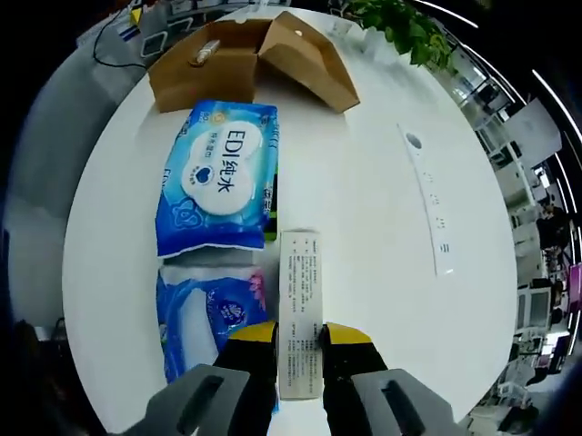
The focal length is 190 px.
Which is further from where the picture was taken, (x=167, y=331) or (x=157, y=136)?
(x=157, y=136)

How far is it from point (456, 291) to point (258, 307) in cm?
31.8

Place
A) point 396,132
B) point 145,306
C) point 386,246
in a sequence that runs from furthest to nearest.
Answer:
point 396,132, point 386,246, point 145,306

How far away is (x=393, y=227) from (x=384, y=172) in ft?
0.278

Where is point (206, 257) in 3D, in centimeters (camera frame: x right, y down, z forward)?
(-9.0, 2.3, 17.0)

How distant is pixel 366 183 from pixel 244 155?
0.156 m

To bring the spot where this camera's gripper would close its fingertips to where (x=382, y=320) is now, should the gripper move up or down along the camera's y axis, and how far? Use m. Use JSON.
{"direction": "down", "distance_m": 0.046}

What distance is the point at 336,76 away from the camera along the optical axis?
27.1 cm

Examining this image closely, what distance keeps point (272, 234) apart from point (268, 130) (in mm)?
110

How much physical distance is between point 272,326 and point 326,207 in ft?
0.482

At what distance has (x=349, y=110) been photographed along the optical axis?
27.6 cm

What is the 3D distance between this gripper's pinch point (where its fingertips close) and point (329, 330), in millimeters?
31

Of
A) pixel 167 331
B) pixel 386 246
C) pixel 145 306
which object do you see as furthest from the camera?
pixel 386 246

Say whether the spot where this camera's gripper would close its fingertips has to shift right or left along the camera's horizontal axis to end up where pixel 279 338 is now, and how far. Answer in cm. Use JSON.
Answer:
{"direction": "left", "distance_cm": 2.3}

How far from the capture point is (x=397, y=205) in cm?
24.1

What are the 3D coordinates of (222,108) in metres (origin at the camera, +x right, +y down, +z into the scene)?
(-0.088, -0.143, 0.173)

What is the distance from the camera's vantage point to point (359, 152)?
250 mm

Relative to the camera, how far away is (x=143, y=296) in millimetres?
143

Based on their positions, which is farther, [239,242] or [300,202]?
[300,202]

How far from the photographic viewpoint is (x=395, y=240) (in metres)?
0.225

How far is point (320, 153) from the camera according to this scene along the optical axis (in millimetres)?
232

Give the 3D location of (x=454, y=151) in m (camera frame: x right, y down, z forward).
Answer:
(0.411, -0.219, 0.354)

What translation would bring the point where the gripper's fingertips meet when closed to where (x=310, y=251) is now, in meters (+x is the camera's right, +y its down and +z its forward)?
(-0.004, -0.043, 0.007)

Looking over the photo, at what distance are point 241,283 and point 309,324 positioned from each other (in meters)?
0.054

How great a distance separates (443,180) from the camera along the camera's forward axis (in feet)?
0.964

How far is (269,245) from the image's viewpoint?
18.8 cm

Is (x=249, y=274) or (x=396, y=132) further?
(x=396, y=132)
